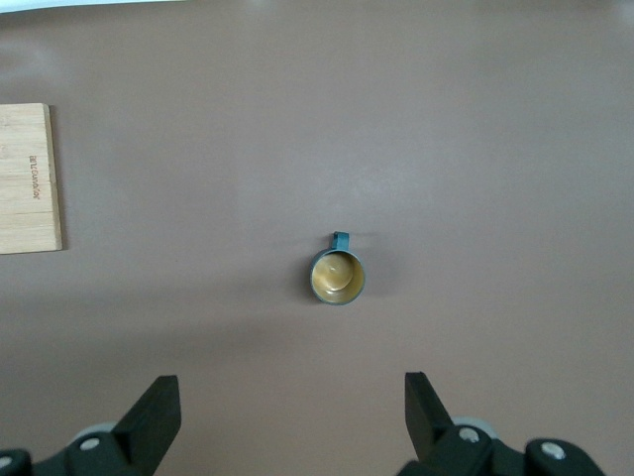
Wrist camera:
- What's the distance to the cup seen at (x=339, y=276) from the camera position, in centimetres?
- Estimated at 64.6 centimetres.
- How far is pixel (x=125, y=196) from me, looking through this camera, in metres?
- Its depth is about 0.635 metres.
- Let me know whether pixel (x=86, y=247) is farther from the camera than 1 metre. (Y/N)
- N
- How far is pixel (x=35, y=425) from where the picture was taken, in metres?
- Its depth is about 0.645 metres.
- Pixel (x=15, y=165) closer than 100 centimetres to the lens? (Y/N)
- Y
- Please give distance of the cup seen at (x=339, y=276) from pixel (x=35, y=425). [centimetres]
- About 57.5 centimetres.
